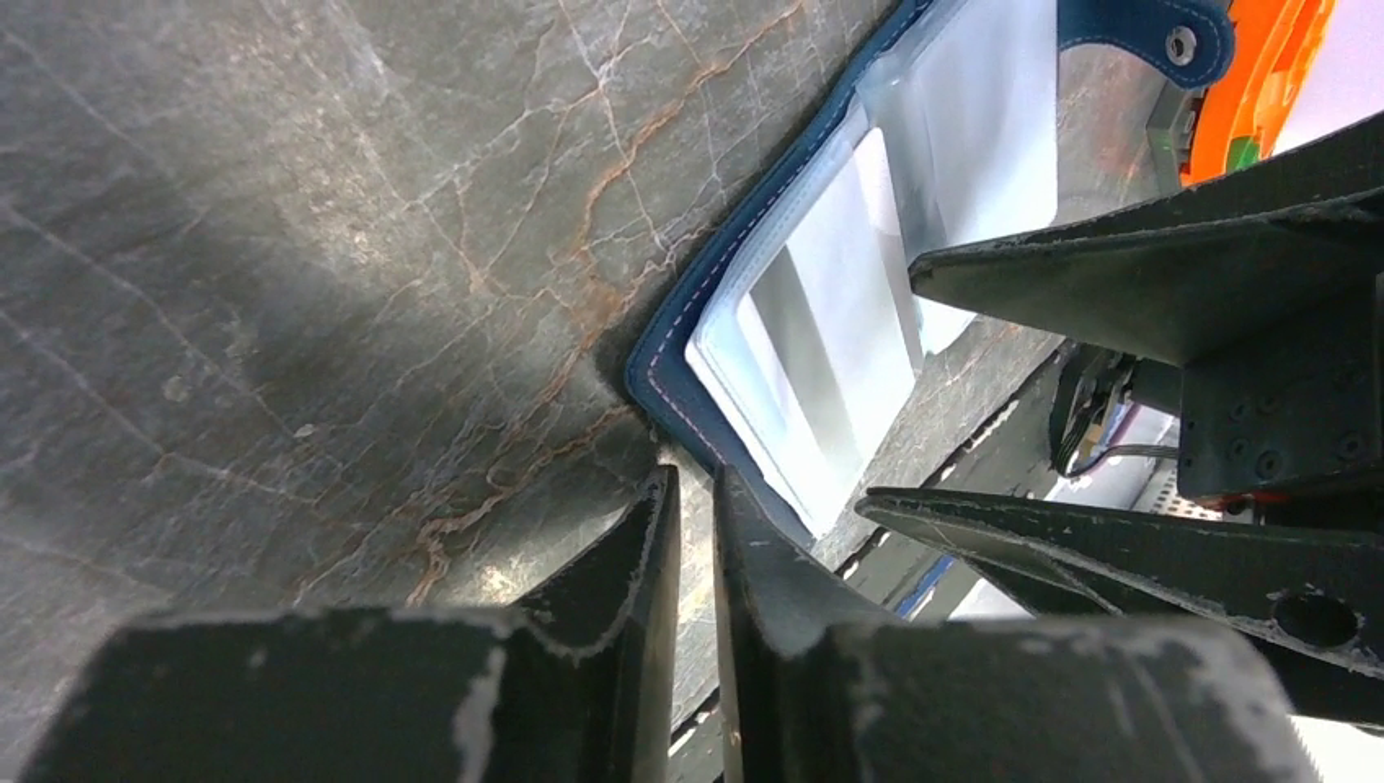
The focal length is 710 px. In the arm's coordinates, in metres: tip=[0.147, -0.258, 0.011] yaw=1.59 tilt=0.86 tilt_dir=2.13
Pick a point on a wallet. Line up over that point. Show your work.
Wallet: at (1174, 33)
Going straight down, the gripper lands at: (673, 469)
Gap right in the image ≈ 0.132 m
Gap up in the image ≈ 0.084 m
Image right, in the arm's axes = (cos(yaw), sin(yaw)) = (cos(1.59), sin(1.59)) = (-0.019, 1.000)
Image up, in the arm's axes = (-sin(yaw), cos(yaw)) = (-1.000, -0.019)
Move = gap right × image right + gap up × image up = 0.132 × (-0.019, 1.000) + 0.084 × (-1.000, -0.019) = (-0.087, 0.130) m
New position = tip + move = (0.147, -0.258) + (-0.087, 0.130) = (0.060, -0.128) m
Length of the move = √((-0.087)² + 0.130²) = 0.156 m
Already lined up (within 0.02 m)? 0.156 ≥ 0.02, so no
